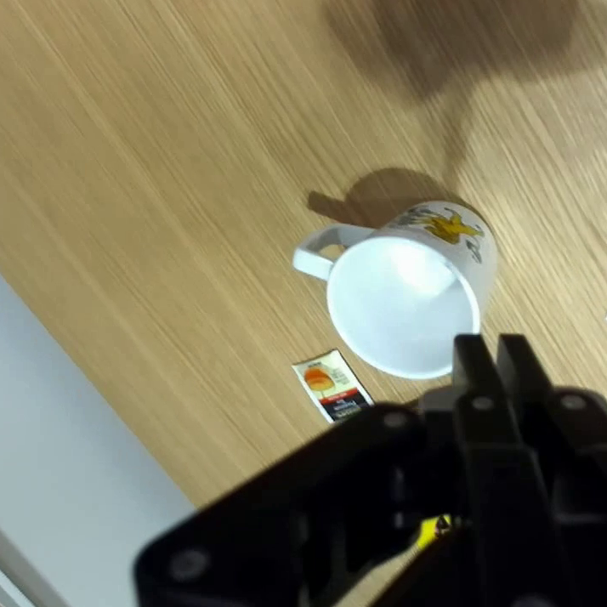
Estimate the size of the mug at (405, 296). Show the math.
Real size ≈ 10.2 cm
Opposite edges: (330, 315), (495, 274)
Apparent size = √((495 − 330)² + (315 − 274)²) = 170 px
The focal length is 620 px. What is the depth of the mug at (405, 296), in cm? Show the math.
Distance = focal length × real size / apparent size = 620 × 10.2 / 170 = 37.2 cm
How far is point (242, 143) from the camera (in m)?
0.454
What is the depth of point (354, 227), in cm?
42.0
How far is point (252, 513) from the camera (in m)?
0.094
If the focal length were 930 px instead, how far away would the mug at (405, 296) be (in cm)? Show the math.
Distance = focal length × real size / apparent size = 930 × 10.2 / 170 = 55.8 cm
